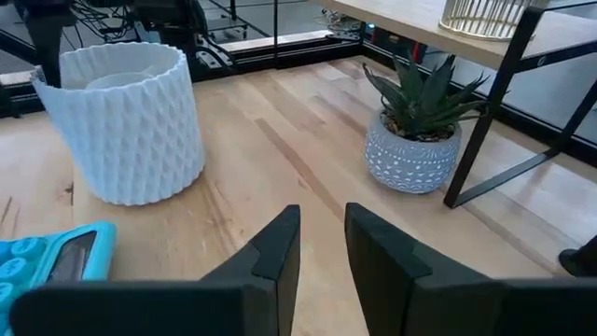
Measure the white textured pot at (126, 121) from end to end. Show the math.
Actual size ≈ 15.8 cm
Endpoints: (103, 44), (137, 204)
Size in the image = √((137 - 103)² + (204 - 44)²) = 164 px
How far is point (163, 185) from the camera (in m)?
0.288
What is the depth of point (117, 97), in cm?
23.1
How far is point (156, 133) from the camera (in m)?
0.261
